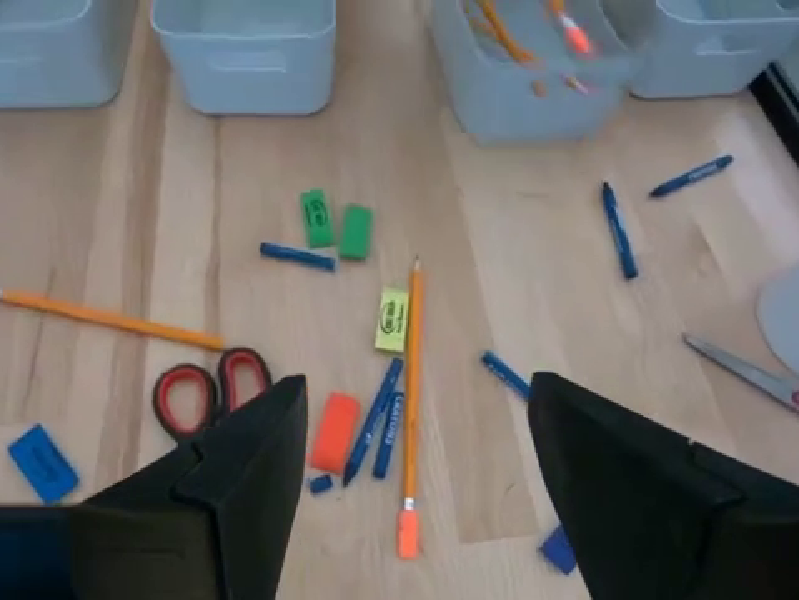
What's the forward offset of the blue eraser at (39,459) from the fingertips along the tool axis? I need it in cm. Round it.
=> 17 cm
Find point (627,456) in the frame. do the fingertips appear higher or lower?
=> higher
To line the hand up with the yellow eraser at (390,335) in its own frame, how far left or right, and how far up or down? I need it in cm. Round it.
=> 1 cm right, 9 cm down
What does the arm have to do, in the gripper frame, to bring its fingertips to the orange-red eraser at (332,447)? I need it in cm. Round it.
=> 3 cm left, 14 cm down, 18 cm forward
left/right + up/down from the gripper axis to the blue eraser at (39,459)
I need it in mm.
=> 205 mm left, 142 mm down
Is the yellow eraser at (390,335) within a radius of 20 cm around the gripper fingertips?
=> nope
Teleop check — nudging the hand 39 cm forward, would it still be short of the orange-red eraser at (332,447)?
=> nope
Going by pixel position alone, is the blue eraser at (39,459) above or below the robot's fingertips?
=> below
